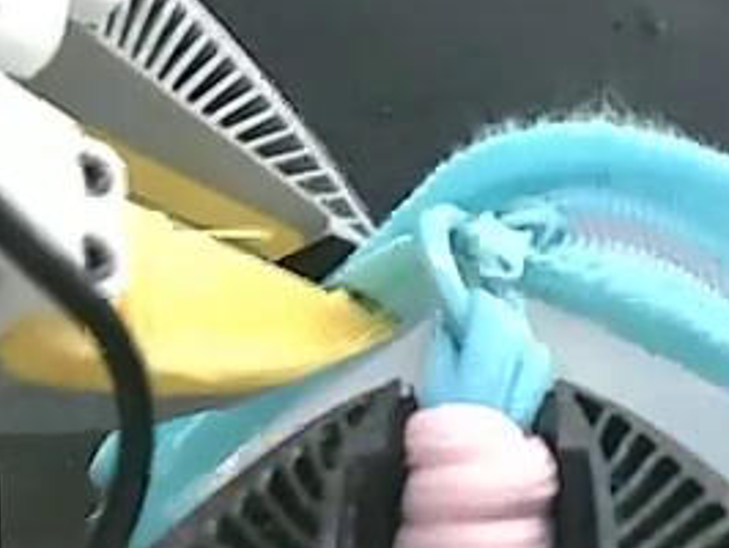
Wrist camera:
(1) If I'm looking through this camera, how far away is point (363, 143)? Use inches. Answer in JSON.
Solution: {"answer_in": 19}
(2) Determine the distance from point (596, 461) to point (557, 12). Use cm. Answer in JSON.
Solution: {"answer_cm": 47}
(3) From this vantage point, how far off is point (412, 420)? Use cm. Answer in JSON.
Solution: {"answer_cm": 13}
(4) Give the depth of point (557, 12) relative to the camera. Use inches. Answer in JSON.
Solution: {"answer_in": 22}
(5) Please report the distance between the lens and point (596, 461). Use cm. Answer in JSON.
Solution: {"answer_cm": 12}
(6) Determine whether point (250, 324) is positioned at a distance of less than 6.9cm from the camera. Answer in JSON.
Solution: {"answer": false}
